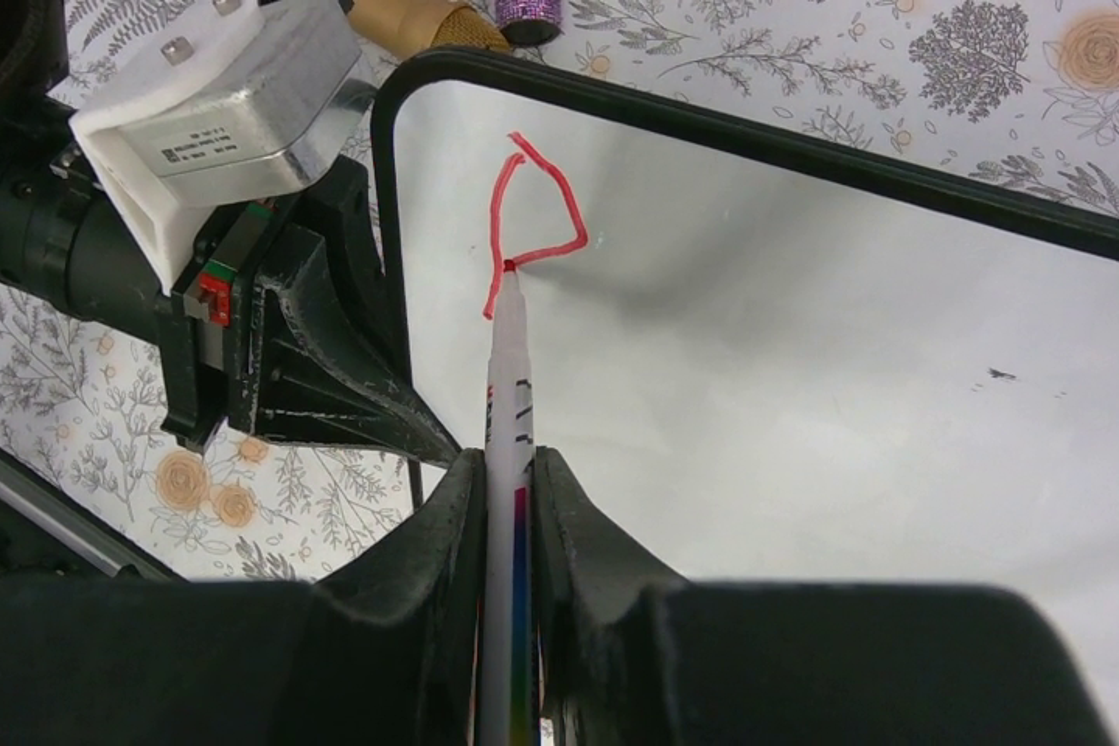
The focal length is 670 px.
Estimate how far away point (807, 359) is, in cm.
16.4
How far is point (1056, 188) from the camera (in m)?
0.343
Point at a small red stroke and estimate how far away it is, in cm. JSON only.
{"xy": [504, 264], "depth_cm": 17.5}
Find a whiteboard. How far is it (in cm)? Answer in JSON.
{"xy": [852, 376], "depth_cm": 16.3}
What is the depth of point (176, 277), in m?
0.169
